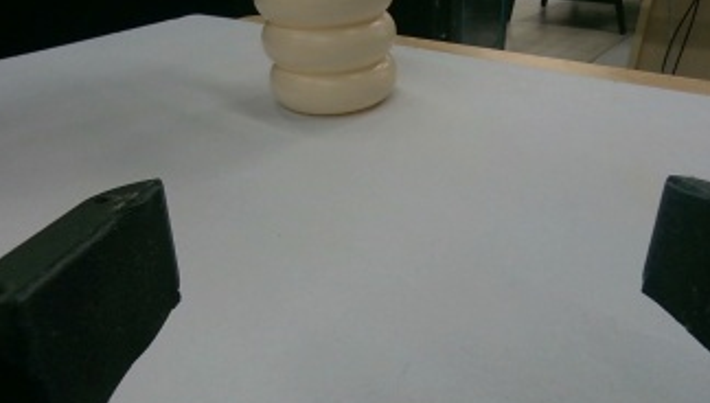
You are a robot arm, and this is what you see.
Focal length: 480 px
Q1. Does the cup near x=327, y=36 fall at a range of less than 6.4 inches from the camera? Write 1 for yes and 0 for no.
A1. 0

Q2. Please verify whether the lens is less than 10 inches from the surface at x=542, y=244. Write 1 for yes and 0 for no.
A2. 1

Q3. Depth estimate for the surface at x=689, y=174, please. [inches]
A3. Approx. 10.2 inches

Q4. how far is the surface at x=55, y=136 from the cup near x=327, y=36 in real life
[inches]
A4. Approx. 8.9 inches

